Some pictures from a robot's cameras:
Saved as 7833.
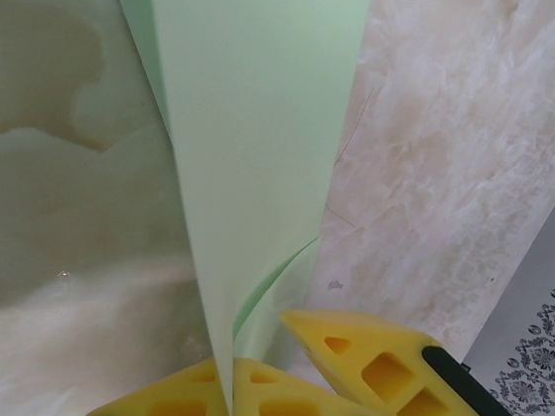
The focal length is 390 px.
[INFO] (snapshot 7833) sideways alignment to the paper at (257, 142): 0.7 centimeters to the right
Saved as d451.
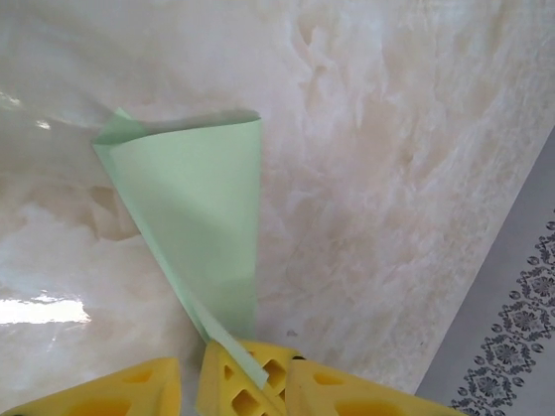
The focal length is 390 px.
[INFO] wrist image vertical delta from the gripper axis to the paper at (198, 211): 0.5 centimeters up
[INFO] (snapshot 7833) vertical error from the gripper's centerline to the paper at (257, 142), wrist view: 4.5 centimeters up
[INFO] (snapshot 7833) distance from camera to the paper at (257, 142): 12.0 centimeters
